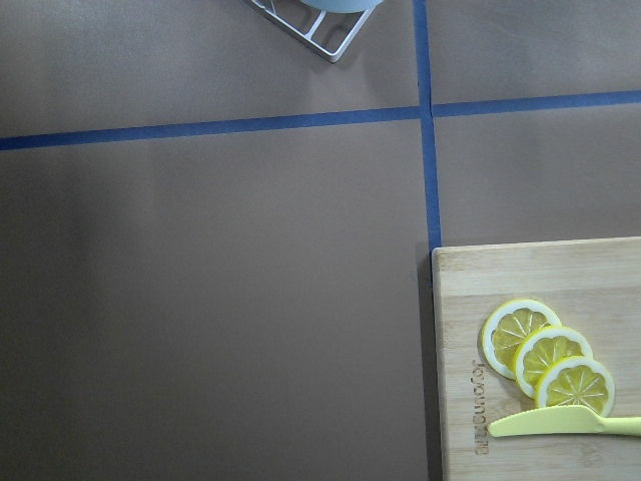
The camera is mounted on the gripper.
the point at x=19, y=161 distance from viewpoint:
36.8 centimetres.
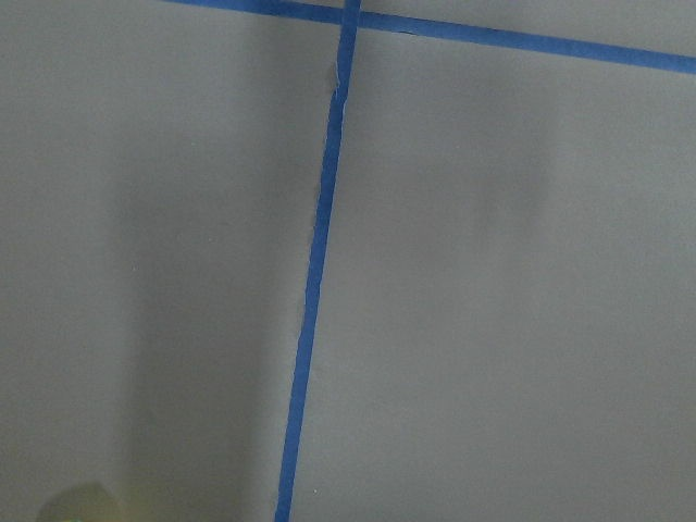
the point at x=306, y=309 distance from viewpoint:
33.3 centimetres.
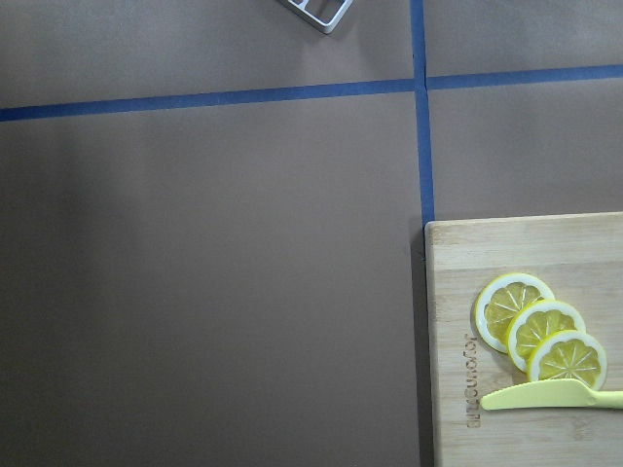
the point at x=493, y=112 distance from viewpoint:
34.4 centimetres.
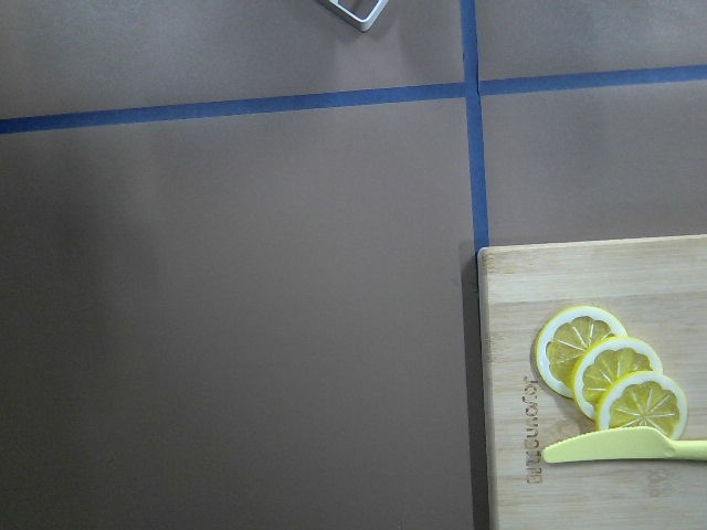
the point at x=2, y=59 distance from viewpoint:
34.7 centimetres.
